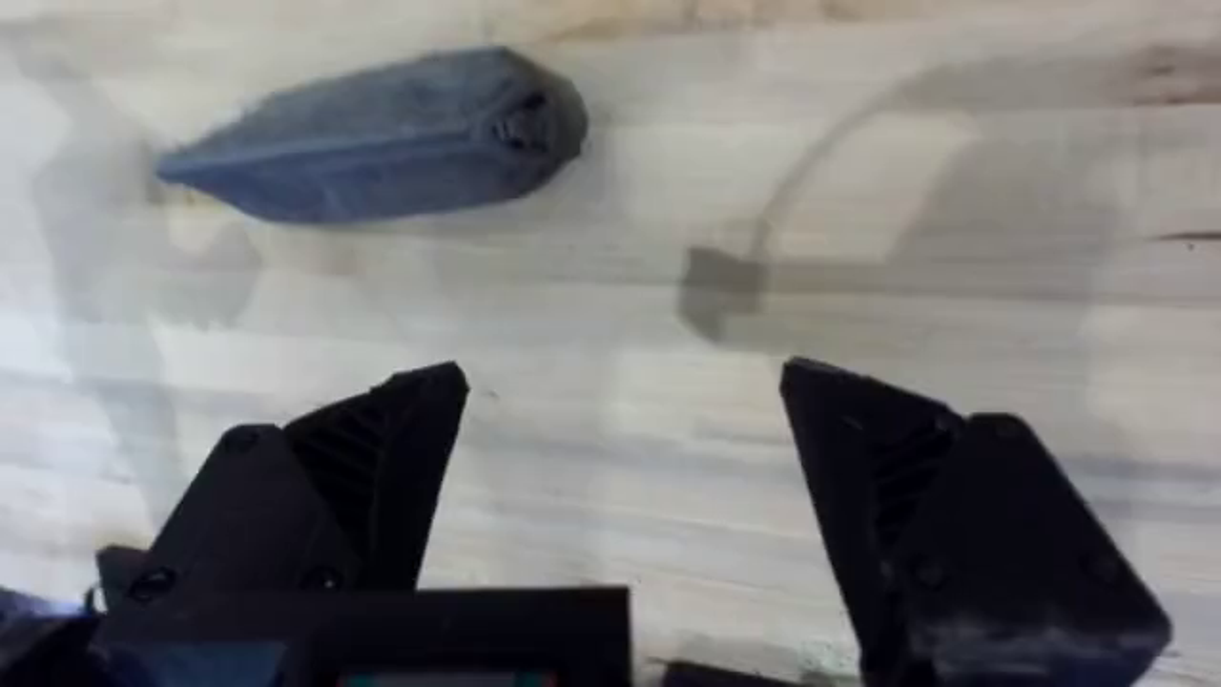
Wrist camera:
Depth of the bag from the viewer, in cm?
About 35.1 cm
